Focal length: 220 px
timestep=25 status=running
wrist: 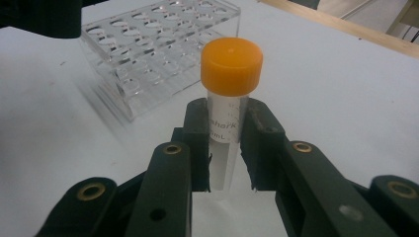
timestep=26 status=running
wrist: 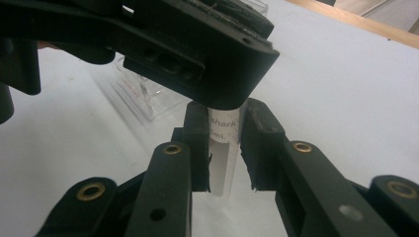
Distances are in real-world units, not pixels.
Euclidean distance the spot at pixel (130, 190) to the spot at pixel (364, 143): 21.7 cm
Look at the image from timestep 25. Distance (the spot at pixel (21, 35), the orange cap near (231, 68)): 40.8 cm
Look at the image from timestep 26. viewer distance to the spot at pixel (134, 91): 24.1 cm
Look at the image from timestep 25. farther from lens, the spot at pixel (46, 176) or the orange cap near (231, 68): The spot at pixel (46, 176)
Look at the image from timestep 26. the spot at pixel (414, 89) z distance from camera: 25.1 cm
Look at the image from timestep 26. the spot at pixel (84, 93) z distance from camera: 23.7 cm
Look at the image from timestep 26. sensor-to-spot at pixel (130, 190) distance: 6.6 cm
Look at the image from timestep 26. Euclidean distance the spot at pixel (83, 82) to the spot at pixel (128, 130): 9.8 cm
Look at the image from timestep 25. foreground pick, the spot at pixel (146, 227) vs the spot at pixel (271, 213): The spot at pixel (146, 227)
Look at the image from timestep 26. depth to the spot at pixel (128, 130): 20.6 cm
